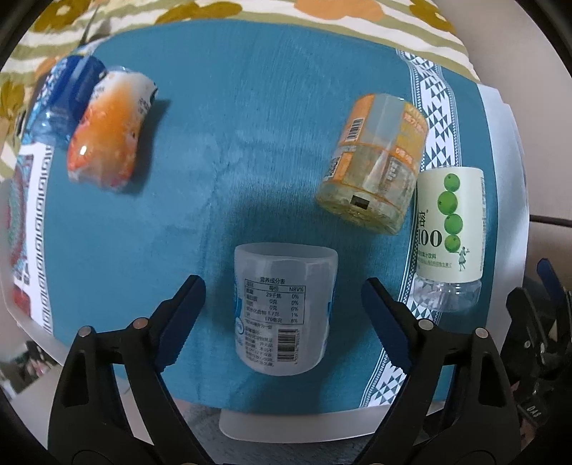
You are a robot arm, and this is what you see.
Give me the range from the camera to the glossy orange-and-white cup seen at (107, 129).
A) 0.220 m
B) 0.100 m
B
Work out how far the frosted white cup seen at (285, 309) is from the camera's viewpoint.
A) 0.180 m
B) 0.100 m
B
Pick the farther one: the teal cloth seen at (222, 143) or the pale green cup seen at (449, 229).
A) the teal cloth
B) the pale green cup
A
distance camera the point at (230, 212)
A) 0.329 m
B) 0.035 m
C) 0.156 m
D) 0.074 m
C
